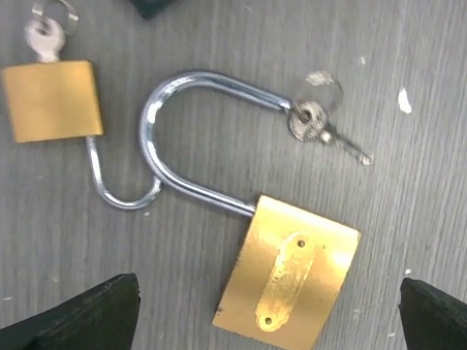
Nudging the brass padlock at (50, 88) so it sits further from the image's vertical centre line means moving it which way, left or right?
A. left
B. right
A.
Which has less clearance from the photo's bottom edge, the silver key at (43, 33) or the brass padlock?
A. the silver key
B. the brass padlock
B.
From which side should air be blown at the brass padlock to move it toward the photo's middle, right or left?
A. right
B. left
B.
